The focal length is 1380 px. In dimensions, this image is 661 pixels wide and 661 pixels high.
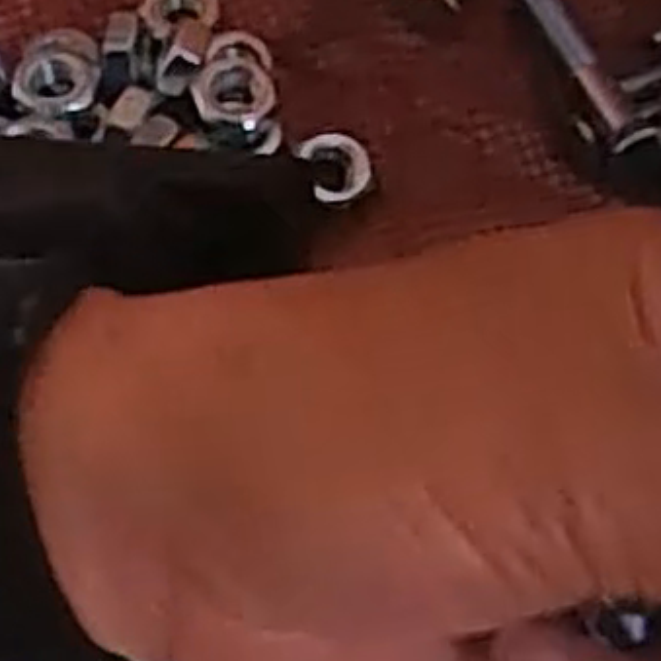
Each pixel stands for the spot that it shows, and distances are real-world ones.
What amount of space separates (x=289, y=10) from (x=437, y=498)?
16.7 centimetres

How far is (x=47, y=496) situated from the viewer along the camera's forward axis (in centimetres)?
17.4

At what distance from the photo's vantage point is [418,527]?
0.157 m

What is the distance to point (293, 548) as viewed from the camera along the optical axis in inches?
6.39

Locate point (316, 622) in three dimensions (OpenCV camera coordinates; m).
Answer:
(-0.002, 0.037, 0.174)

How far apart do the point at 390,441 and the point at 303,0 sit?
6.47 inches

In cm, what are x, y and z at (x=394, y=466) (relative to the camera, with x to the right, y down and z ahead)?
(0.7, 1.6, 15.8)

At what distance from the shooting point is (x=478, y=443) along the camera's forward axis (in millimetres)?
157

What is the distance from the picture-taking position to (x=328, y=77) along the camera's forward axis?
0.293m

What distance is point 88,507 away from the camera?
0.173m

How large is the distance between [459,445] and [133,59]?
147mm

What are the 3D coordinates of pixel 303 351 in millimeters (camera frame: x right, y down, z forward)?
(-3, 3, 166)

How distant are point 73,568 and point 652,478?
0.075 m

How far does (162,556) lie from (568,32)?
6.74 inches

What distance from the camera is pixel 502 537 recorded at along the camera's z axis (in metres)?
0.157

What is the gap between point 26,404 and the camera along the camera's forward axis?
0.568 ft

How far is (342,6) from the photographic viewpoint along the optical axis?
300 millimetres
